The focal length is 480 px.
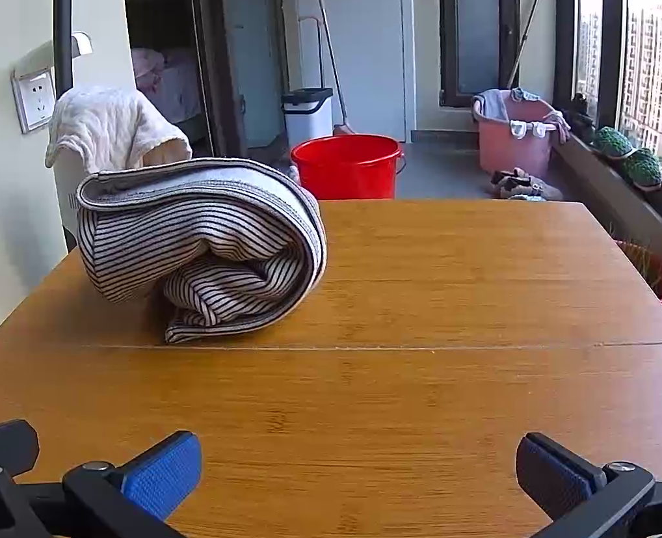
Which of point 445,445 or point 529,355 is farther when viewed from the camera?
point 529,355

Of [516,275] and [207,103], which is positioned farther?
[207,103]

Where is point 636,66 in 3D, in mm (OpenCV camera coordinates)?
(1161, -828, 1495)

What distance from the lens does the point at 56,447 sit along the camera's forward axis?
25.5 cm

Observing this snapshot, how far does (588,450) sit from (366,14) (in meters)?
2.571

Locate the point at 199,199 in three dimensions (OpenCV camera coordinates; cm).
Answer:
(-8.5, -4.6, 30.3)

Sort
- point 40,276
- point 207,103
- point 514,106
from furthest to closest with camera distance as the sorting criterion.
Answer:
point 514,106, point 207,103, point 40,276

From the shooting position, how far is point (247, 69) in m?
2.373

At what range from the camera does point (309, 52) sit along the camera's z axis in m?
2.461

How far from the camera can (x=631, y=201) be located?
138.0cm

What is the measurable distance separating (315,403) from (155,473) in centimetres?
18.5

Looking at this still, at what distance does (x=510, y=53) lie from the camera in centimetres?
233.6

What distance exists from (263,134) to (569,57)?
1.696 metres

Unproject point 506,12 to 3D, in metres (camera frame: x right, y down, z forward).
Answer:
(0.910, -1.408, 2.237)

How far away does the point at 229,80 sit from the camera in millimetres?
1793

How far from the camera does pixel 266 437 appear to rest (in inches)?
10.14

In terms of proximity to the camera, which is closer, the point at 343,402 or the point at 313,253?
the point at 343,402

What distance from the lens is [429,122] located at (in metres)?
2.630

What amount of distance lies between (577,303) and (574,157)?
6.049 ft

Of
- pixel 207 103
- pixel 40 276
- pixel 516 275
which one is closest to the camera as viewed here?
pixel 516 275

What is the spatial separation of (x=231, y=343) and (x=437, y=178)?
1.934 m

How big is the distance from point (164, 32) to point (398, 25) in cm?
120.0

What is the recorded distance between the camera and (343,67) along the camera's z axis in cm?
248.5
